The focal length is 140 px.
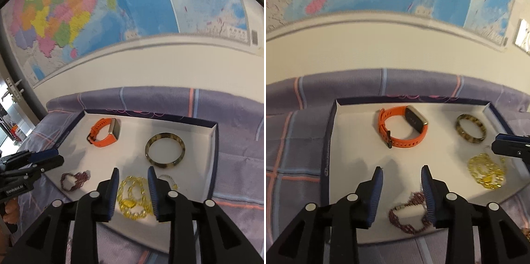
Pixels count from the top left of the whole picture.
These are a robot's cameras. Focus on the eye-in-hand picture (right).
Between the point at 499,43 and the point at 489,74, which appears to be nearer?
the point at 499,43

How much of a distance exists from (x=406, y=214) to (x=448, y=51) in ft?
0.965

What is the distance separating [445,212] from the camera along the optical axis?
0.219 feet

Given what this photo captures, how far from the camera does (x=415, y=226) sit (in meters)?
0.122

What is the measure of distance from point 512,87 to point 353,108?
0.487 meters

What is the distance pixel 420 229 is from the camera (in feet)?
0.391

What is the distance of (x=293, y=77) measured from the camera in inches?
8.42

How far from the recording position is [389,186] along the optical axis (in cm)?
14.9

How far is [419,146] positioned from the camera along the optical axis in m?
0.189

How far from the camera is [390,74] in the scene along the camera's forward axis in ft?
0.824

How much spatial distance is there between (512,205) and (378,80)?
1.012 feet

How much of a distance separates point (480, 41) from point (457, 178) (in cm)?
29.2

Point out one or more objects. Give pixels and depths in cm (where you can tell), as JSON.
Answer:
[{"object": "bead bracelet", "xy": [410, 216]}, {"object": "watch", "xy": [403, 128], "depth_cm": 20.6}]

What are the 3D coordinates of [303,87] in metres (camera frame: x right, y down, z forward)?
(-0.178, -0.083, 0.215)

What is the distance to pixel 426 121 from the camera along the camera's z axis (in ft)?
0.623

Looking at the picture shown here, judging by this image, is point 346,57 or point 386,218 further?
point 346,57

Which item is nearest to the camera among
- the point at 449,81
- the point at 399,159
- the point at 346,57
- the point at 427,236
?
the point at 427,236

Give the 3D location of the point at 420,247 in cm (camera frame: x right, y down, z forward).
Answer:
(2.1, 11.6, 10.8)
